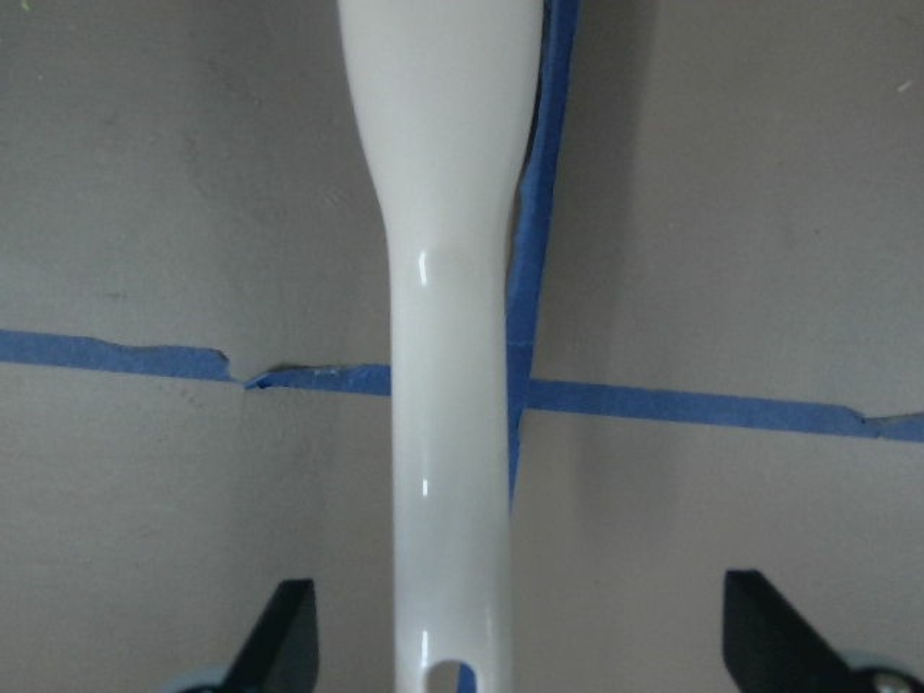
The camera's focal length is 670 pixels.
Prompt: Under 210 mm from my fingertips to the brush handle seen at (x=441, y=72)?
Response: Yes.

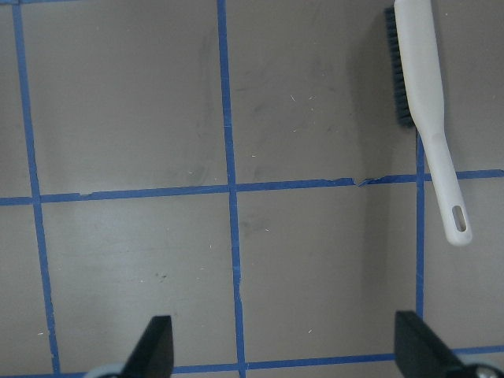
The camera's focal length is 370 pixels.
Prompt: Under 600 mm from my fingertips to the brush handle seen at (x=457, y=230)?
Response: Yes.

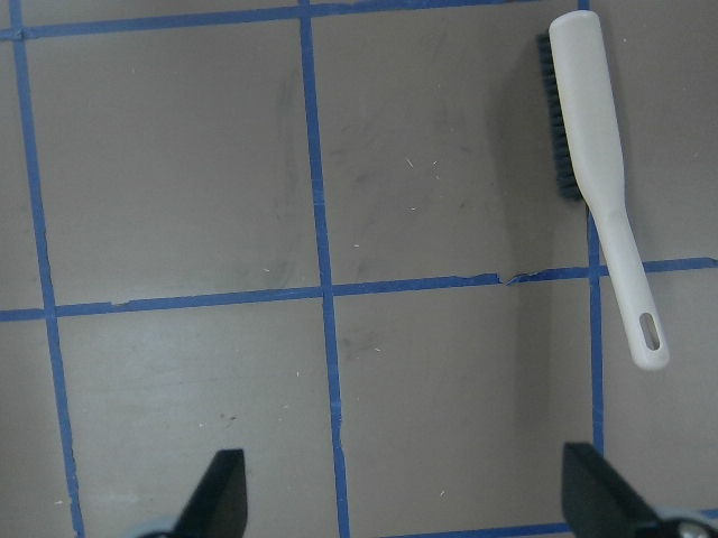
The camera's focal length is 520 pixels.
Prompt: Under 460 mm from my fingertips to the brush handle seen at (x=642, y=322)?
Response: Yes.

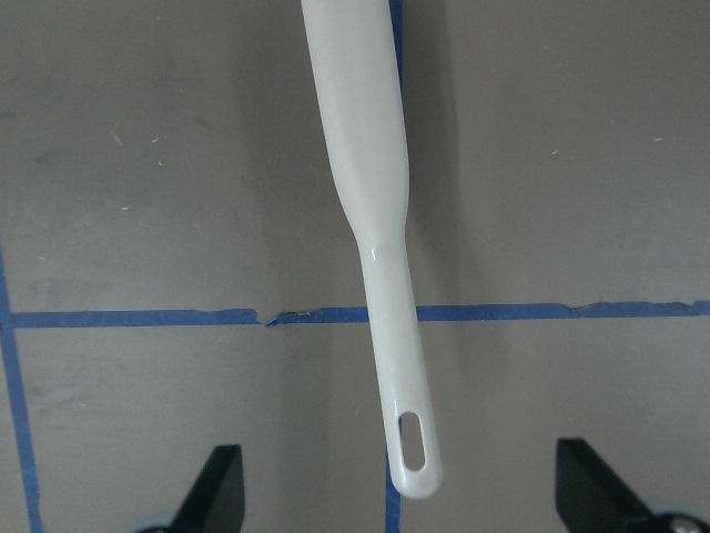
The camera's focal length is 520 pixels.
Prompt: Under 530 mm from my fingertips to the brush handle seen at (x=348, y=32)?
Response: Yes.

